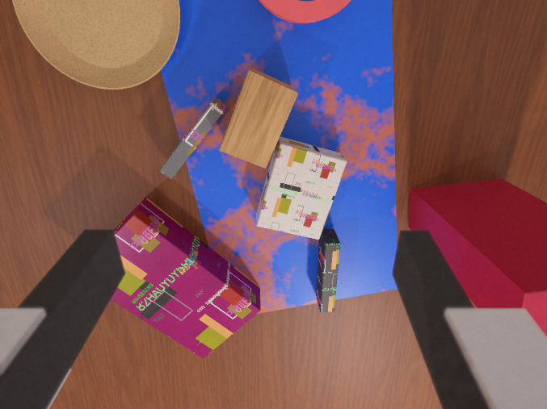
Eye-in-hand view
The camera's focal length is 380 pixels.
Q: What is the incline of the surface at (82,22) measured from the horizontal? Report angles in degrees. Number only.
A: 0
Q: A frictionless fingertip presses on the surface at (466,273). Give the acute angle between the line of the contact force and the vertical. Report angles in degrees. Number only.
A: 90
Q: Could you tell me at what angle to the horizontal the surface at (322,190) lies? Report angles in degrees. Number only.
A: 0
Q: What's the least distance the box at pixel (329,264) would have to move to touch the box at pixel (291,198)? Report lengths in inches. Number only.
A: 0.3
